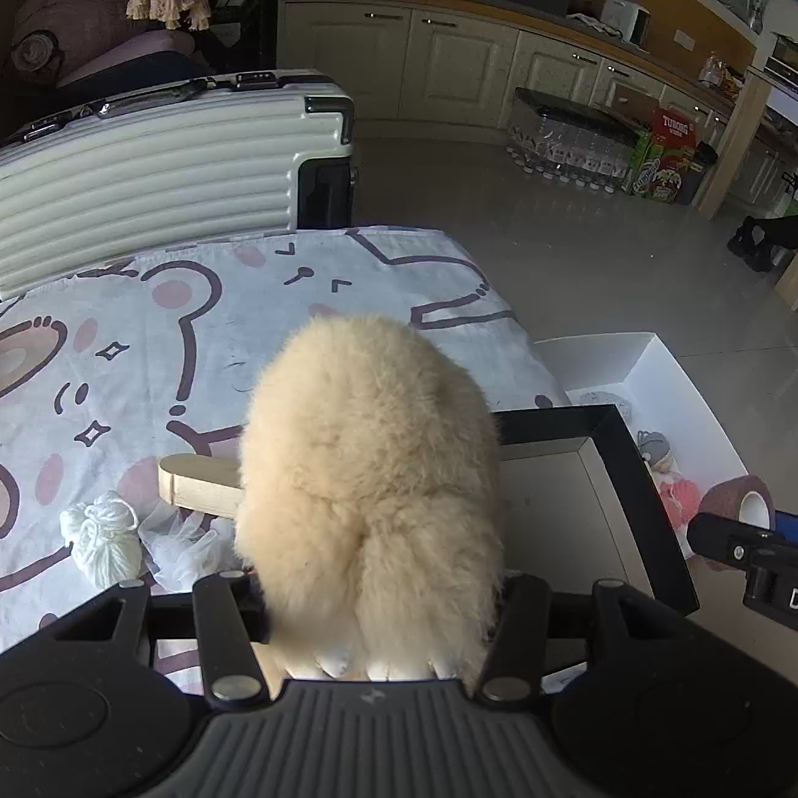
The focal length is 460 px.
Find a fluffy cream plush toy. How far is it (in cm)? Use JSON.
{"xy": [367, 527], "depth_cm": 9.8}
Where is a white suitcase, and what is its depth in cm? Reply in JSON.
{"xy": [224, 156], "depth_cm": 41.3}
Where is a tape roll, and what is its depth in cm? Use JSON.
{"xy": [742, 499], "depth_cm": 15.0}
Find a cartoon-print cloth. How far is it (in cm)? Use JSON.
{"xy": [57, 400], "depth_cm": 36.4}
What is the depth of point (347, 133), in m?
0.435
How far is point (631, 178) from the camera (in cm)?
115.8
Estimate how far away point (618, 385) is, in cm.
66.1
